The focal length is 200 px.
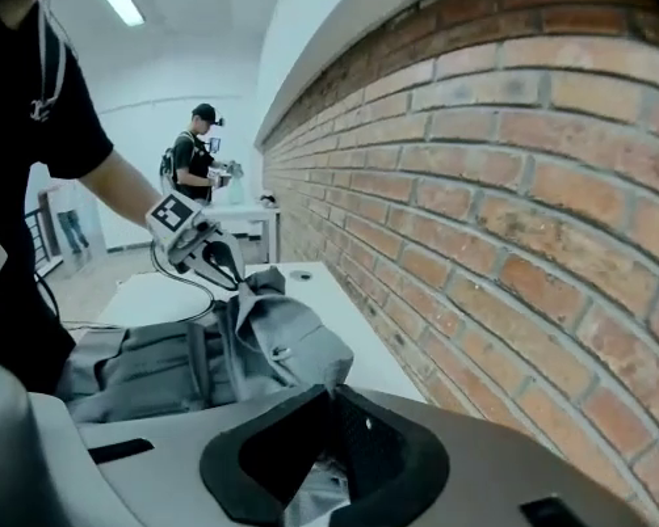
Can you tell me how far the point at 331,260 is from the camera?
696 millimetres

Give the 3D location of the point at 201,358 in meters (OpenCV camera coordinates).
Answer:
(-0.182, 0.129, 0.232)

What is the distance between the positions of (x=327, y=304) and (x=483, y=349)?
0.316 meters

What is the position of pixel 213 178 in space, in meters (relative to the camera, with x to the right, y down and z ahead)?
(-0.948, -0.720, 1.478)

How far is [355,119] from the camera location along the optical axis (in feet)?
1.658

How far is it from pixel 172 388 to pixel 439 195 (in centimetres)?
48.0

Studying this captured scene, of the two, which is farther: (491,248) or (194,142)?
(194,142)

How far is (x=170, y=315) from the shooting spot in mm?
340

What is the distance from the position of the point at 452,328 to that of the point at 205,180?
1.861 metres

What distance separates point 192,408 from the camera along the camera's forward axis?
17.0 centimetres

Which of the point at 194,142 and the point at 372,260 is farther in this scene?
the point at 194,142

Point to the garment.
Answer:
[281,337]

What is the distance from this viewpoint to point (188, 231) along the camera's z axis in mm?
290

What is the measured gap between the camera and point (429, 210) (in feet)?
1.045

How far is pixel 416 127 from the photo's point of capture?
1.057 feet

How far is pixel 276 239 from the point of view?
160.9cm

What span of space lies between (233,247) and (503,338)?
0.442 metres
